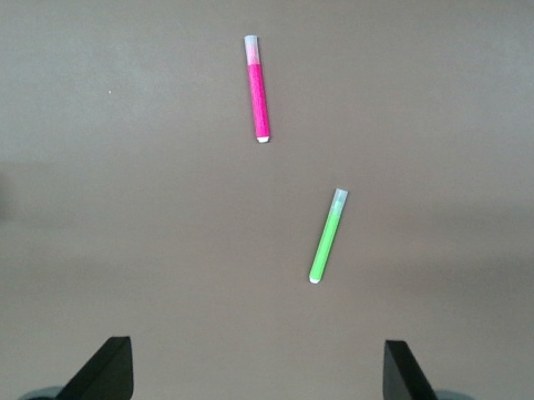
> If you crop this photo a little at a time from the top edge, which of the pink pen at pixel <249, 40> or the green pen at pixel <340, 195> gets cut off first?
The pink pen.
> Looking from the camera, on which side of the green pen at pixel <340, 195> would you find the pink pen at pixel <249, 40>, left or right?
Left.
